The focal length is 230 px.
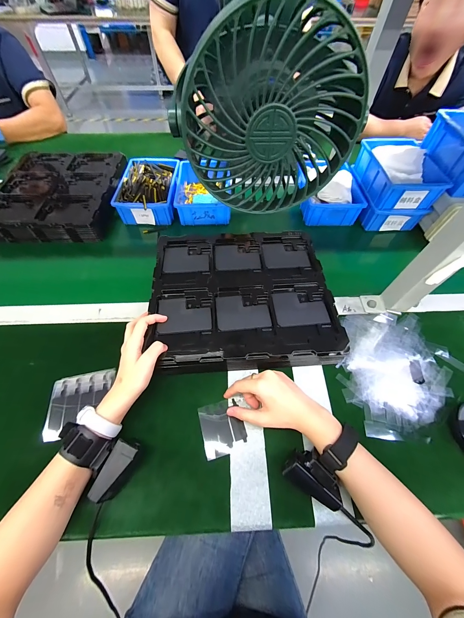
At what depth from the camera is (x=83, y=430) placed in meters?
0.298

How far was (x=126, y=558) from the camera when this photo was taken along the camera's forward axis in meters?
0.846

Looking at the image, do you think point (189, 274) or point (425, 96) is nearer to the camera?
point (189, 274)

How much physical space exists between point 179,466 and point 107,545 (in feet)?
2.950

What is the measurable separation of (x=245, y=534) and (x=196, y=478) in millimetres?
203

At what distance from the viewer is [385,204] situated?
52.6 cm

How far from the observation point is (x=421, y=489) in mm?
321

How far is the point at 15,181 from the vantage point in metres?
0.609

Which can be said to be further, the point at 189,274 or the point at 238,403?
the point at 189,274

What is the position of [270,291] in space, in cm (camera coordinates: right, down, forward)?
(7.0, -3.2, 42.3)

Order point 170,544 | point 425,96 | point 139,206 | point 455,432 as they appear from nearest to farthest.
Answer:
point 455,432 → point 170,544 → point 139,206 → point 425,96

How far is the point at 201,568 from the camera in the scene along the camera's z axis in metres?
0.379

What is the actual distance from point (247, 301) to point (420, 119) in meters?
1.021

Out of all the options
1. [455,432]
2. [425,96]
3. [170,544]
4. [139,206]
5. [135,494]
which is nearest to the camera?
[135,494]

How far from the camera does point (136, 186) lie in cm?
56.7

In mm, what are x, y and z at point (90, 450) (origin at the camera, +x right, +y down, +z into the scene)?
(-177, 177, 293)

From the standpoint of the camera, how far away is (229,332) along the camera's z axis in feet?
1.260

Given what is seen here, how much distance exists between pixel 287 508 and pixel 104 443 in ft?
0.830

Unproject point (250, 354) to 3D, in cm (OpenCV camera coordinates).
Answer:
(2.8, 6.9, 35.5)

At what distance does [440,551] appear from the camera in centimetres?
25.8

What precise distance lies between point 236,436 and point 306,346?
17.0 cm

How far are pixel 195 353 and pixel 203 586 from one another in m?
0.374

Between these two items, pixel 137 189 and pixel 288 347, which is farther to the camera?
pixel 137 189
